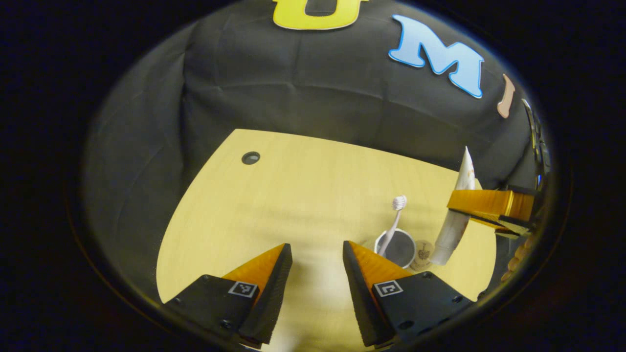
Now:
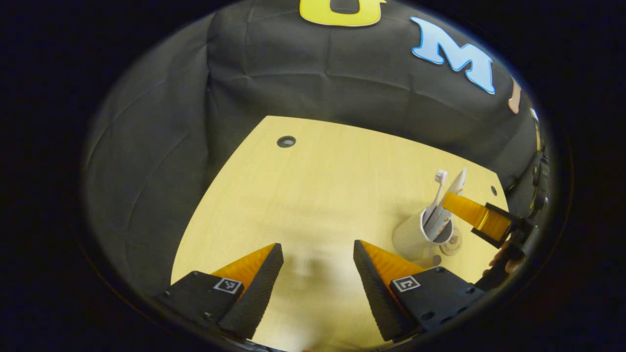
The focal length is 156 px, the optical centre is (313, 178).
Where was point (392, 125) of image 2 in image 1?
[364, 135]
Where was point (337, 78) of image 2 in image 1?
[304, 89]
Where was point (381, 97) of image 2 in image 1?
[350, 106]
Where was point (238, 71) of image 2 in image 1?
[211, 82]
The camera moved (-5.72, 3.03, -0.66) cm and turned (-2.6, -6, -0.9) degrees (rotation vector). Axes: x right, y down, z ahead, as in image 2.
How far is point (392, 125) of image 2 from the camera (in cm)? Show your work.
In image 1: (364, 135)
Lens distortion: too large to triangulate
Estimated depth ≈ 49.1 cm
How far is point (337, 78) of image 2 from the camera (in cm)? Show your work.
In image 1: (304, 89)
Lens distortion: too large to triangulate
Estimated depth ≈ 40.8 cm
